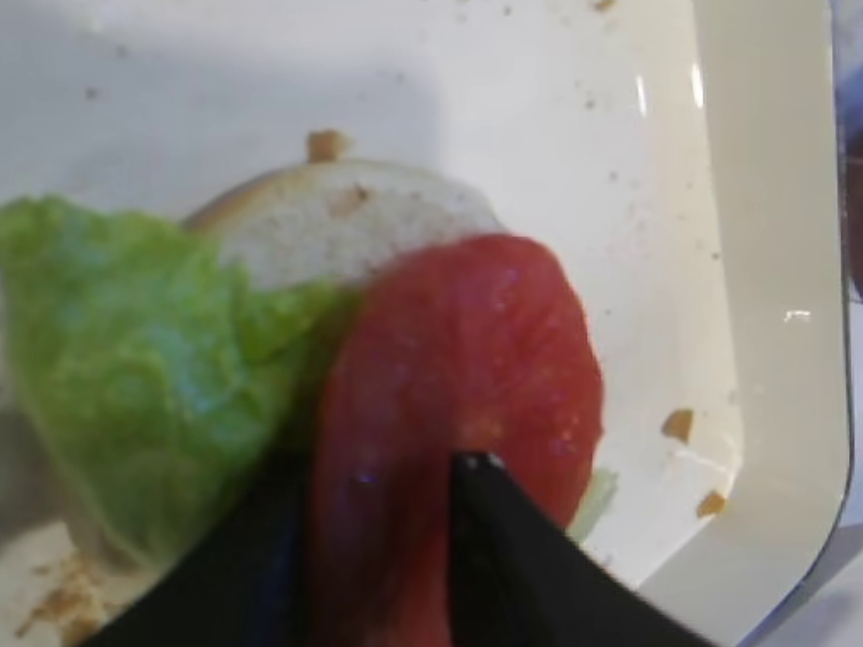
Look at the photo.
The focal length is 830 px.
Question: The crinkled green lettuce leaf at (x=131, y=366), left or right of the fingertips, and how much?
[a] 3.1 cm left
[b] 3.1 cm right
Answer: a

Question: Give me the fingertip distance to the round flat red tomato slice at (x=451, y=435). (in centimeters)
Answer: 1.5 cm

